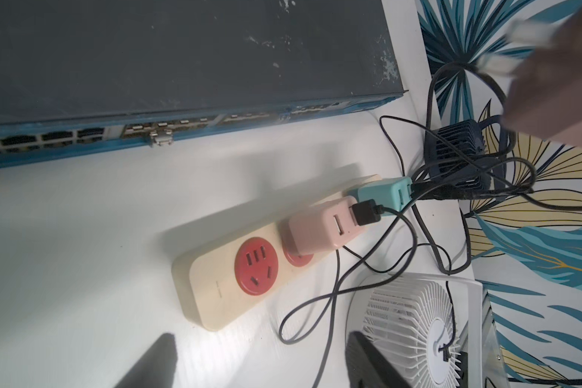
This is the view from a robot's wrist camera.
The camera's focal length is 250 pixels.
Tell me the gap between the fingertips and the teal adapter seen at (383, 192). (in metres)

0.166

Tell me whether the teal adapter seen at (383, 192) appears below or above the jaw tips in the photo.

above

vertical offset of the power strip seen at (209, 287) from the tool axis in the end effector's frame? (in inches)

down: 1.0

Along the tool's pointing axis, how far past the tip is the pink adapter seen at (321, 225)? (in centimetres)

7.1

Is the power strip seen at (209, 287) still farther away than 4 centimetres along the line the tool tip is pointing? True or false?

true

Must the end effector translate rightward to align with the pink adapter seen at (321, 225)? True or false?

true

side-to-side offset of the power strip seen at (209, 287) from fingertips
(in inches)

left: 1.2

